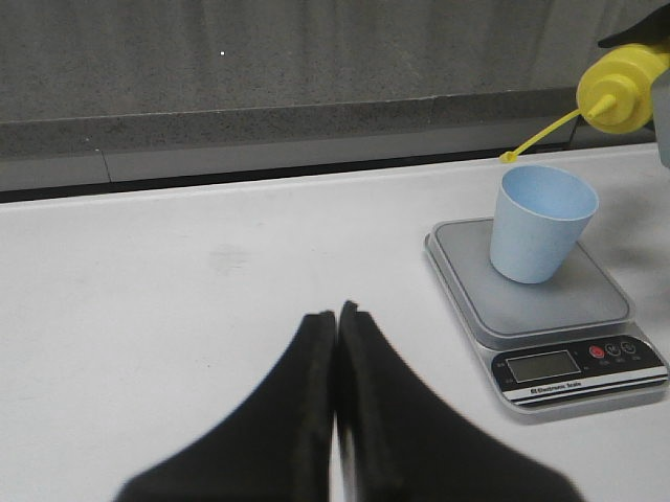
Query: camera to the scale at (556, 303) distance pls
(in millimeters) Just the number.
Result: 435
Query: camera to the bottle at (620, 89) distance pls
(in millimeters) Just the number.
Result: 387
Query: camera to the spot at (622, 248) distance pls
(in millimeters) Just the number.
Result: 548
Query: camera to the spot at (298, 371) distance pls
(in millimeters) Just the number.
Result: 91
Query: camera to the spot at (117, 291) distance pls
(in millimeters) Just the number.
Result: 472
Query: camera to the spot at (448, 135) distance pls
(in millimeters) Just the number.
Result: 654
